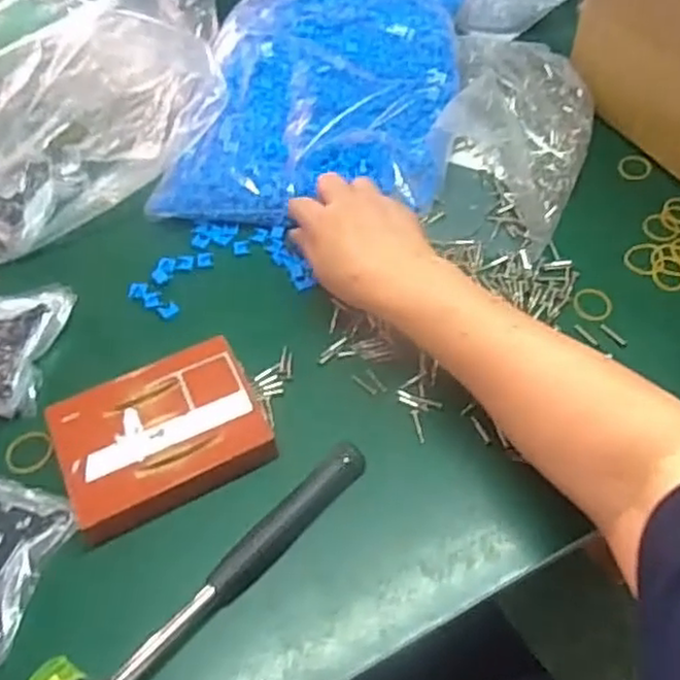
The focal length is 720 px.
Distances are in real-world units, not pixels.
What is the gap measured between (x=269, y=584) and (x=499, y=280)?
31.0 cm

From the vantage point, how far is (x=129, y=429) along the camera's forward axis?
20.33 inches

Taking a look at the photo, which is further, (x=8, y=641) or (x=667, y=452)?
(x=8, y=641)

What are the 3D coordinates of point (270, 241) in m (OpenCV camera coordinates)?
(-0.061, -0.090, 0.648)

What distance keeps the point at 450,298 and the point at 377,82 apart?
284mm

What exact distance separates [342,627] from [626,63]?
57.1 cm

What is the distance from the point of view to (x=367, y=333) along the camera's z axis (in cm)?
59.1

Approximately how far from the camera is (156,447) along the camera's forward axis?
1.674 feet

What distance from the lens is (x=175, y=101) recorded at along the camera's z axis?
0.687m

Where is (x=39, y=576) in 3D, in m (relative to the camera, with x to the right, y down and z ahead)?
(-0.195, 0.154, 0.486)

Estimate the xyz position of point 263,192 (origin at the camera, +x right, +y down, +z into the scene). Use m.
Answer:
(-0.067, -0.133, 0.638)

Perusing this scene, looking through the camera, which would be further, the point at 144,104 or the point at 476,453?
the point at 144,104

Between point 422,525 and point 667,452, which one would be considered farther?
point 422,525

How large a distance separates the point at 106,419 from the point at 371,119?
35.9 centimetres

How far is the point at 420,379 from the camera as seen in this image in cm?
56.0

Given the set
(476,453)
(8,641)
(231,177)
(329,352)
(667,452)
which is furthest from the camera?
(231,177)

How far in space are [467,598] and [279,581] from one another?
0.406 feet

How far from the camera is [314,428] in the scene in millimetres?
547

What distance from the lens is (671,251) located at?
2.059ft

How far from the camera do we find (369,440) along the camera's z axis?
1.767ft

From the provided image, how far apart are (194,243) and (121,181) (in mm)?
109

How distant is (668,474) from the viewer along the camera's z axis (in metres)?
0.392

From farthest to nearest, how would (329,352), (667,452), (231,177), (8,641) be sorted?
(231,177) → (329,352) → (8,641) → (667,452)
